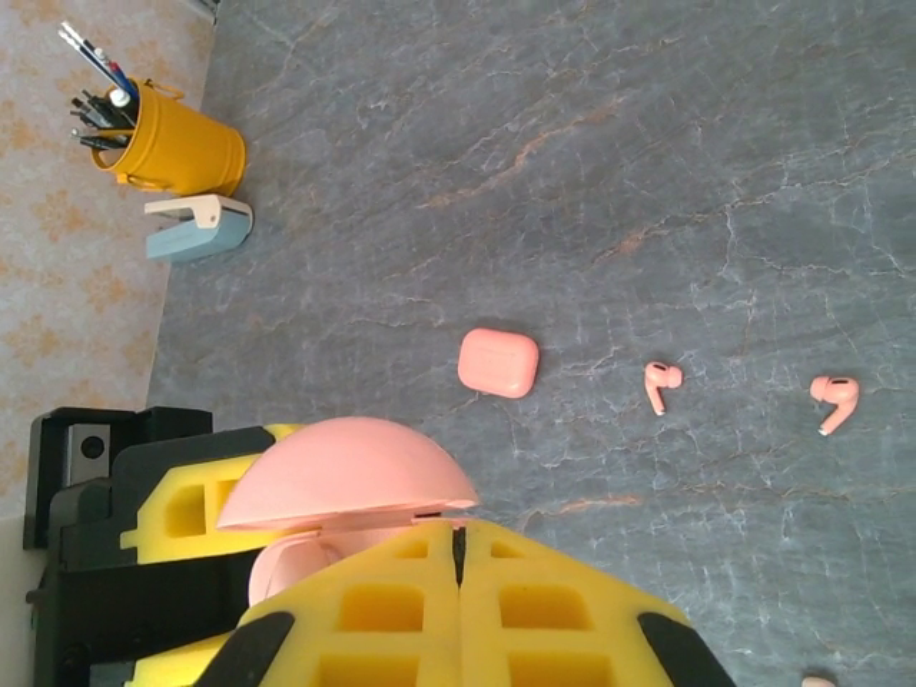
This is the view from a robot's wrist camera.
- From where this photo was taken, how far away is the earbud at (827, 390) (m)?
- 0.30 m
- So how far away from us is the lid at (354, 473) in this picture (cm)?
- 9 cm
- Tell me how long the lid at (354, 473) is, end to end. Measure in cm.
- 4 cm
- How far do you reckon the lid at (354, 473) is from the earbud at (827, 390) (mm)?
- 297 mm
